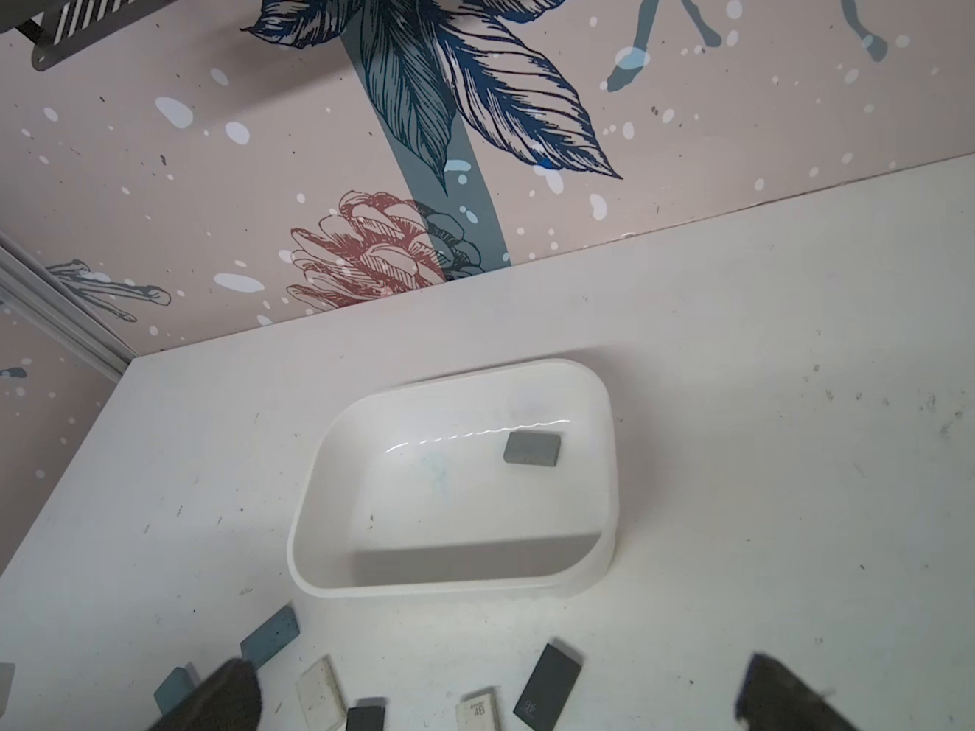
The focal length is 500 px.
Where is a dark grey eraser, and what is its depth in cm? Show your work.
Location: (530, 446)
Opposite edges: (505, 446), (559, 450)
Apparent size = sqrt((559 - 505)**2 + (450 - 446)**2) = 54 px
True size ~ 4.6 cm
Depth = focal length * true size / apparent size = 500 * 4.6 / 54 = 42.6 cm
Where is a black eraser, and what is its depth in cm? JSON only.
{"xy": [556, 673], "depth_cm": 31.7}
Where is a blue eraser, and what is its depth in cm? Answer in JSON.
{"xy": [275, 634], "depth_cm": 39.8}
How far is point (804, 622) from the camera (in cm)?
29.8
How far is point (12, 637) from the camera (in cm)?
50.5
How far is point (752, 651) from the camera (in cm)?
29.8
